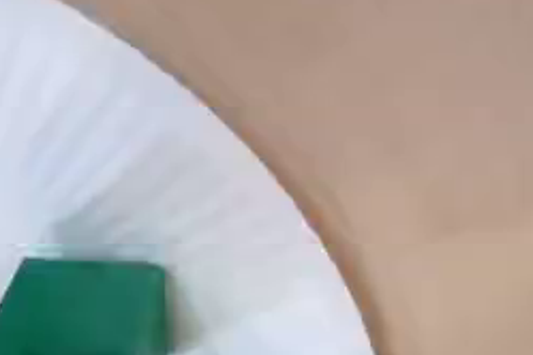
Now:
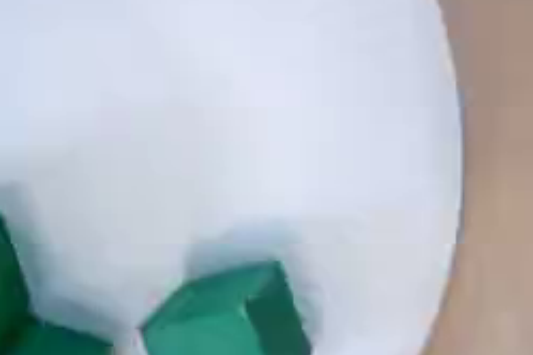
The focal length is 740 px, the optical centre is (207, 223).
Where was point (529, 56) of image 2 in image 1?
[440, 185]
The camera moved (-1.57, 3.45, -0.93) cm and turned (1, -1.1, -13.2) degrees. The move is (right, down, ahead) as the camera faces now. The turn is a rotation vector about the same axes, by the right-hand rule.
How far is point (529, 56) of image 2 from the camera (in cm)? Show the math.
Match in image 1: (440, 185)
Lens distortion: small
Without the rotation = (440, 185) rotated by (-1, 1.1, 13.2) degrees = (457, 254)
Shift in y = 254 - 56 = 198 px
Pixels from centre = 254 - 223 = 31 px
Depth = (focal length × move down - pixels from centre × move ahead) / shift = (740 × 3.45 - 31 × (-0.93)) / 198 = (2553 - (-28.83)) / 198 = 2581.83 / 198 = 13.0 cm
